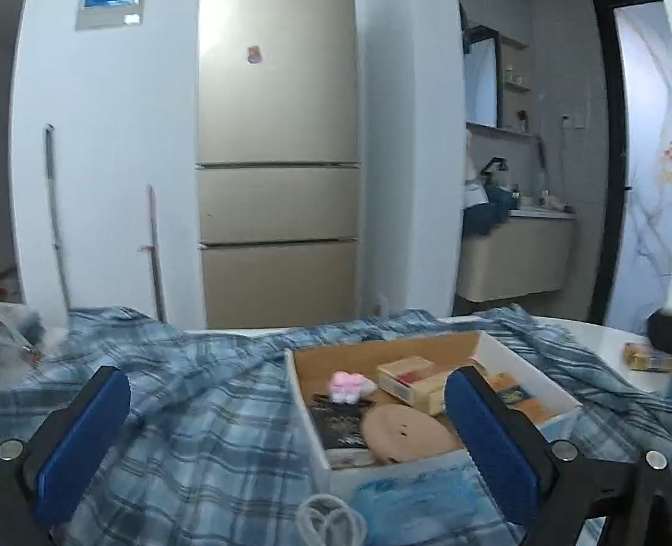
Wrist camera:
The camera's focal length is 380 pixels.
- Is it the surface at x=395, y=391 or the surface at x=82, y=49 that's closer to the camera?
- The surface at x=395, y=391.
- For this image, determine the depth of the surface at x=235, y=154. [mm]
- 1078 millimeters.
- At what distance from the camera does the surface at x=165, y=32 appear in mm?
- 1281 millimeters.
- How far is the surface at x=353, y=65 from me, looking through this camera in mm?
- 1115 millimeters.
